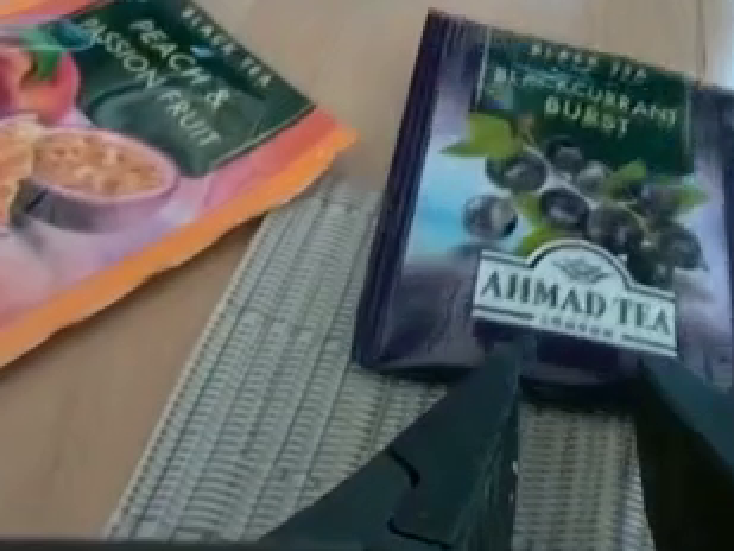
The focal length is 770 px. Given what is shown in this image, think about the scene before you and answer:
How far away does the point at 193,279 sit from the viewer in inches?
4.64

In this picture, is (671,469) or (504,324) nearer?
(671,469)

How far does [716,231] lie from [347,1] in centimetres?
8.9

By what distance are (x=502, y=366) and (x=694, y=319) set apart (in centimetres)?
3.7

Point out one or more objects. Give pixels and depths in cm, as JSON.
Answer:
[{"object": "dark purple blackcurrant tea sachet", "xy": [561, 203], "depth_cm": 12.4}, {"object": "mat", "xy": [576, 514], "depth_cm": 10.1}, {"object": "orange peach sachet", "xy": [5, 134], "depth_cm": 13.0}]

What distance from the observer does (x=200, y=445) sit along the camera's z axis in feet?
0.339

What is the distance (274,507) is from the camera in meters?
0.099

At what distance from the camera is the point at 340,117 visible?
0.464 ft

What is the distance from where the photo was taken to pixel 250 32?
0.500 feet

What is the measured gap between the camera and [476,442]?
3.04 inches

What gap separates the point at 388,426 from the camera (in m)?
0.106

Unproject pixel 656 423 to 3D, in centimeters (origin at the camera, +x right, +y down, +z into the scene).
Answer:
(3.6, 1.9, 9.1)

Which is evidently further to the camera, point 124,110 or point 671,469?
point 124,110

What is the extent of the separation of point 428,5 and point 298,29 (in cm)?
3.0

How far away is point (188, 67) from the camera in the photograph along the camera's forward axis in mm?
142

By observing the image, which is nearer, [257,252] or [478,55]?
[257,252]

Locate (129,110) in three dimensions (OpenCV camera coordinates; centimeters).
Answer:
(-3.8, -2.7, 13.6)

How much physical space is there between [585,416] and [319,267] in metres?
0.046
